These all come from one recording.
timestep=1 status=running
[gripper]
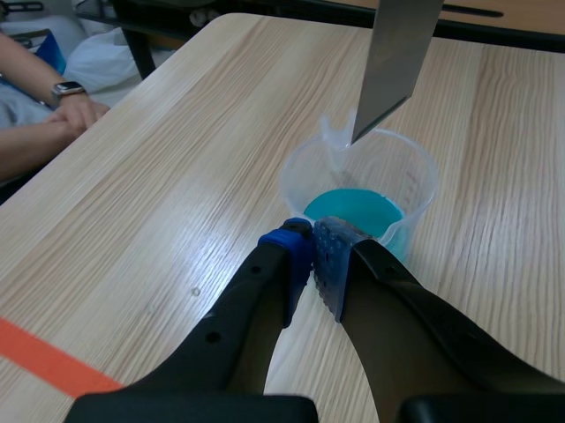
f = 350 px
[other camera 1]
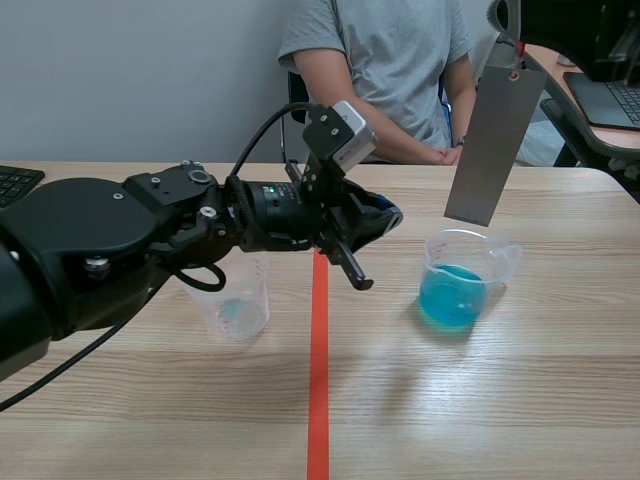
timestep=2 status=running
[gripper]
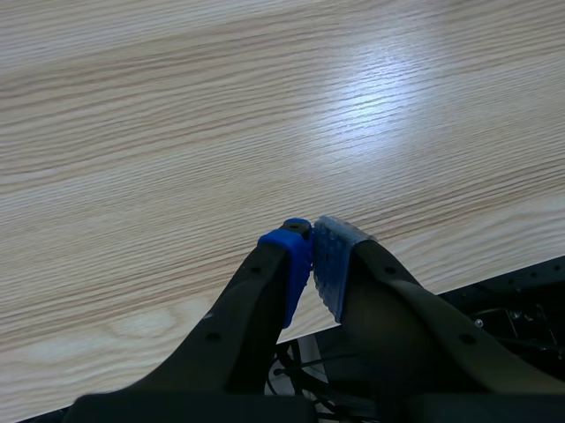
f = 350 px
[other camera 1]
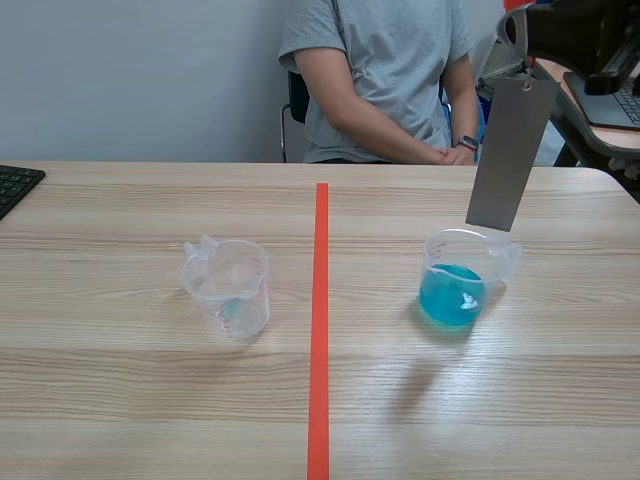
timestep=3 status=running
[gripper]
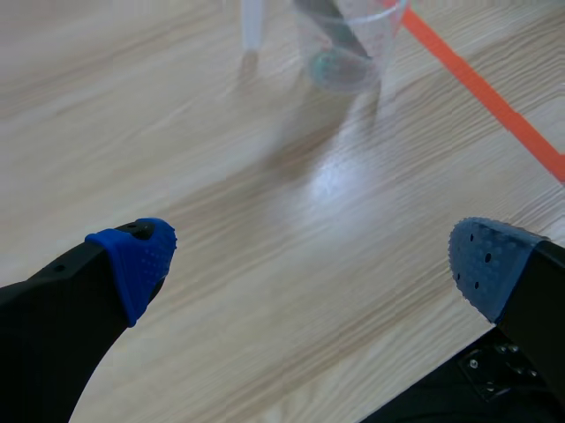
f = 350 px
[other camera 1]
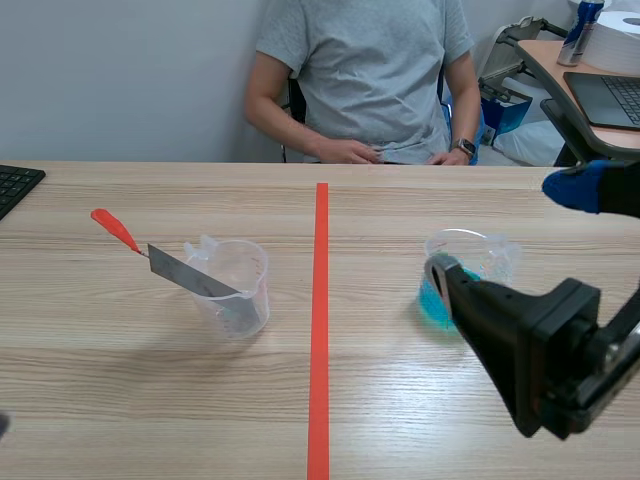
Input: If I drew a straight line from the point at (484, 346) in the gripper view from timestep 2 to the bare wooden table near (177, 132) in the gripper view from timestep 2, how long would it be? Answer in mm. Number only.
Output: 193
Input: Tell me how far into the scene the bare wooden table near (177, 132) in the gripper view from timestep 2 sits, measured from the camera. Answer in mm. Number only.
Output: 209
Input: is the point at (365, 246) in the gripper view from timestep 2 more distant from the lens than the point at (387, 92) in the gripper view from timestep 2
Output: No.
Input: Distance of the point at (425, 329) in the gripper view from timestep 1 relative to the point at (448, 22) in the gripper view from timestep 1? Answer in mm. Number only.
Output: 564
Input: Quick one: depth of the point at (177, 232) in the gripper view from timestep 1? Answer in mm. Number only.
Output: 304
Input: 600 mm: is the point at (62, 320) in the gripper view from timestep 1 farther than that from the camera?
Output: No.
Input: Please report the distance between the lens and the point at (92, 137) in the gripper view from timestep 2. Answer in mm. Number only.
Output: 208
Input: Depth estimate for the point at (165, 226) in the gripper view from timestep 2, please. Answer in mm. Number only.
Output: 197
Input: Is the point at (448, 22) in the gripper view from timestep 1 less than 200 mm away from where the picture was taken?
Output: No.
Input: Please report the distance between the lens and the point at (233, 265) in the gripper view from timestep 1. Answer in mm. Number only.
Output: 281
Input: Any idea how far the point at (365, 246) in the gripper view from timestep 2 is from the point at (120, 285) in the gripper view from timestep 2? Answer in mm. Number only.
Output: 149
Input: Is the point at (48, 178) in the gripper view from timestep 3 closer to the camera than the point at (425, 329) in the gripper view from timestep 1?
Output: No.
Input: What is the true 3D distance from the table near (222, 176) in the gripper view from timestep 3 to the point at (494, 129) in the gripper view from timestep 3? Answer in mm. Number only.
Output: 240
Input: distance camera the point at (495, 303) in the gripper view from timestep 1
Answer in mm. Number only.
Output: 247
